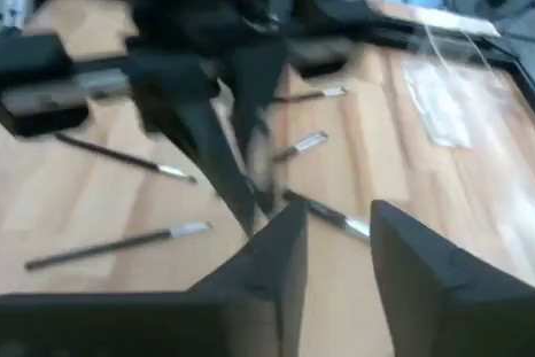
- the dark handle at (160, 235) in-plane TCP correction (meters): 0.13 to the left, then 0.12 down
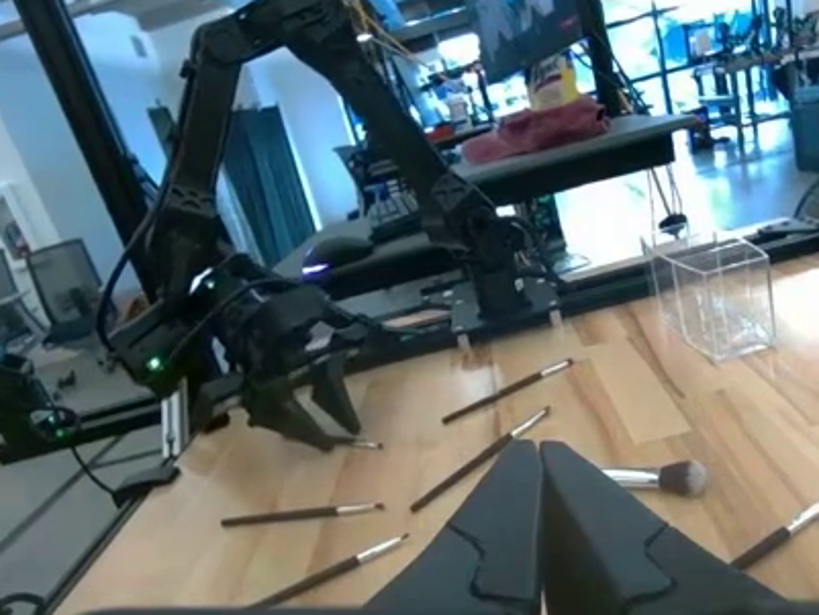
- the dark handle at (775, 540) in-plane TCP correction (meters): 0.15 to the right, then 0.16 down
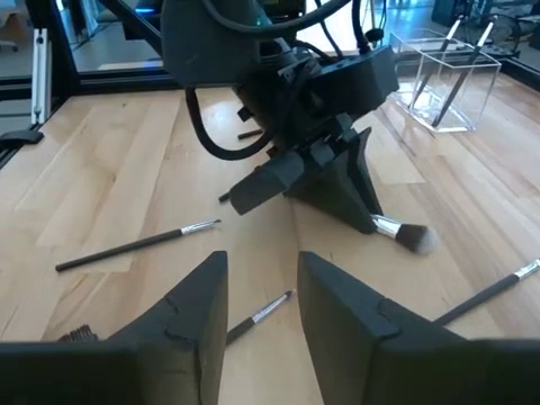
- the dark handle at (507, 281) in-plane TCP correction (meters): 0.19 to the right, then 0.09 down
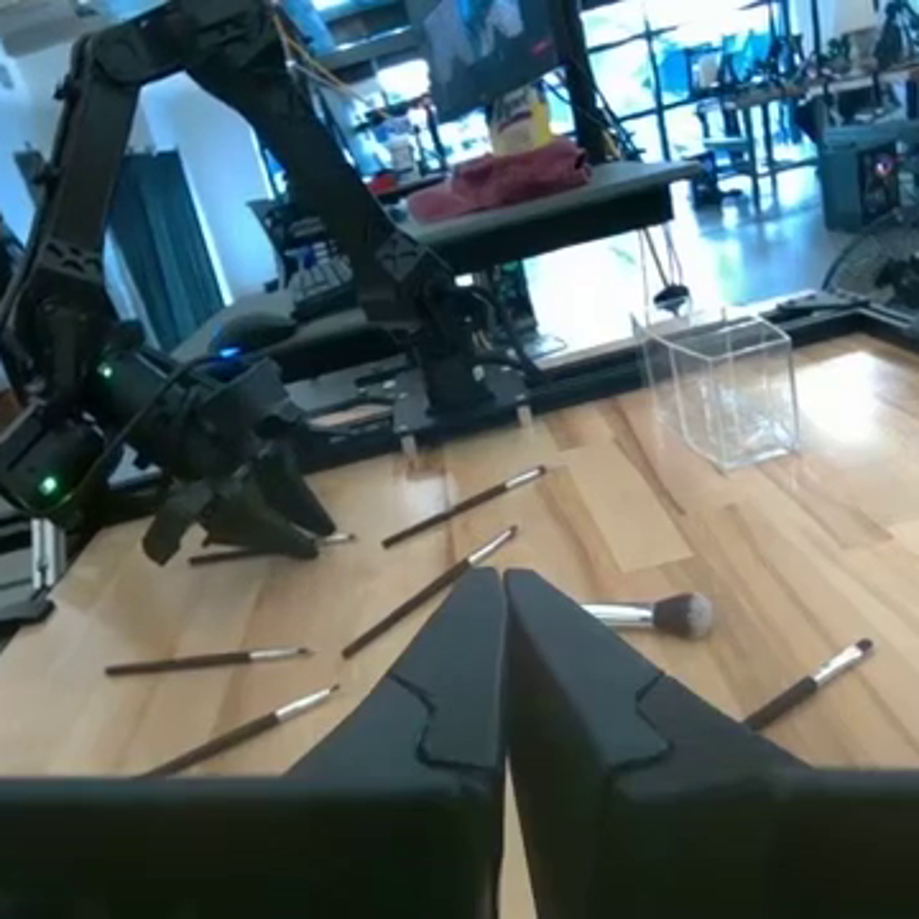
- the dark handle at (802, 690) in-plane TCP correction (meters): 0.15 to the right, then 0.16 down
